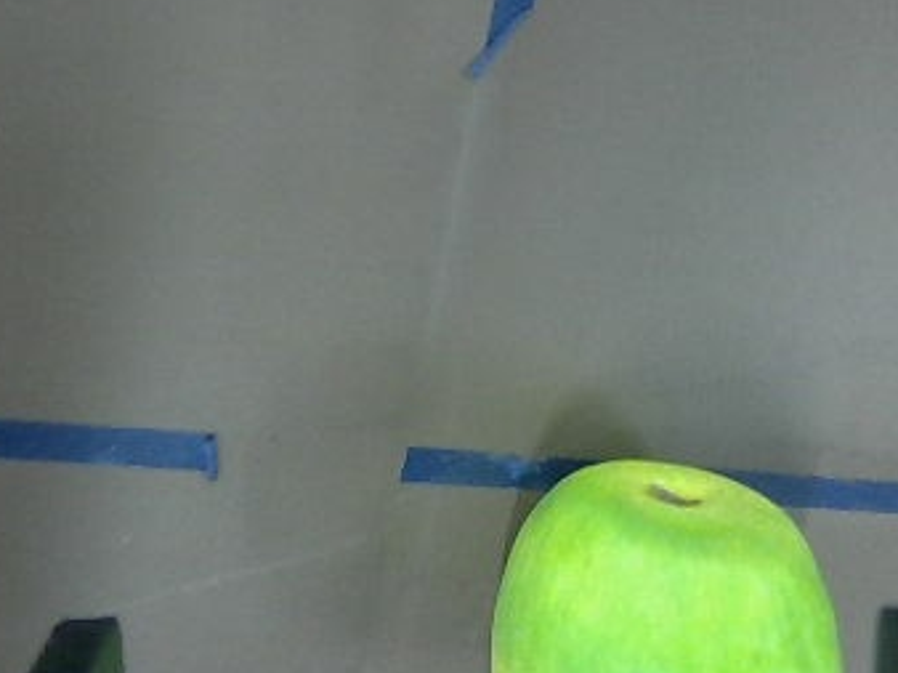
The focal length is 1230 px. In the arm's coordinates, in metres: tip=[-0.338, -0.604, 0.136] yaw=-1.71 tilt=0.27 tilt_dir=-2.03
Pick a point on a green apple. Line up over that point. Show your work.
Green apple: at (668, 655)
Spot straight below the gripper: (299, 327)
Offset right in the image ≈ 0.069 m
Offset up in the image ≈ -0.064 m
Image right, in the arm's axes = (cos(yaw), sin(yaw)) = (cos(-1.71), sin(-1.71)) = (-0.139, -0.990)
Image up, in the arm's axes = (-sin(yaw), cos(yaw)) = (0.990, -0.139)
Move = offset right × image right + offset up × image up = 0.069 × (-0.139, -0.990) + (-0.064) × (0.990, -0.139) = (-0.073, -0.059) m
Target = tip + move = (-0.338, -0.604) + (-0.073, -0.059) = (-0.411, -0.663) m
Distance to move = √((-0.073)² + (-0.059)²) = 0.094 m
Lined up to begin with (within 0.02 m)? 0.094 ≥ 0.02, so no
